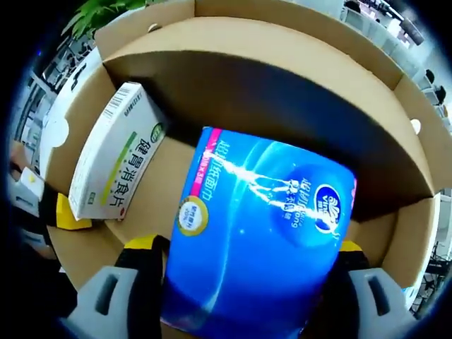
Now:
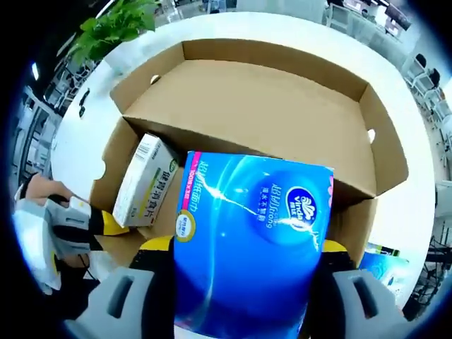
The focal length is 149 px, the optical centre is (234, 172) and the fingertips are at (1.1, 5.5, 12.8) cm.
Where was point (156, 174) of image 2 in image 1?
[129, 141]
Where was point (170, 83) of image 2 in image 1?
[174, 29]
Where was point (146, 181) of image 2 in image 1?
[112, 152]
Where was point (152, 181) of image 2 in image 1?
[121, 151]
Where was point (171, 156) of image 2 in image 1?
[156, 118]
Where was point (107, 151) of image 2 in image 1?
[73, 107]
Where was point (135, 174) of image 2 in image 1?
[97, 139]
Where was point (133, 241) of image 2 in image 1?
[100, 241]
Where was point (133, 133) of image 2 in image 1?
[110, 88]
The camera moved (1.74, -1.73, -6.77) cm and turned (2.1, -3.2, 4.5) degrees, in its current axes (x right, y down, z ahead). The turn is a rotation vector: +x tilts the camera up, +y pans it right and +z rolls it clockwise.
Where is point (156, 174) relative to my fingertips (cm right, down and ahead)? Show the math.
Same point in image 1: (129, 141)
Lens distortion: too large to triangulate
Estimated depth: about 16.9 cm
Right of the camera: about -9.8 cm
Down from the camera: about 0.1 cm
Offset = (right, down, depth) - fingertips = (-9.8, 0.1, 16.9) - (1.1, 5.5, 12.8) = (-10.9, -5.4, 4.1) cm
Is that point where the fingertips would close? no
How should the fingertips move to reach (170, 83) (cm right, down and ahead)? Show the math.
Same point in image 1: (174, 29)
Lens distortion: too large to triangulate
Estimated depth: about 16.2 cm
Right of the camera: about -8.7 cm
Down from the camera: about -12.1 cm
Offset = (right, down, depth) - fingertips = (-8.7, -12.1, 16.2) - (1.1, 5.5, 12.8) = (-9.8, -17.6, 3.4) cm
Is that point where the fingertips would close? no
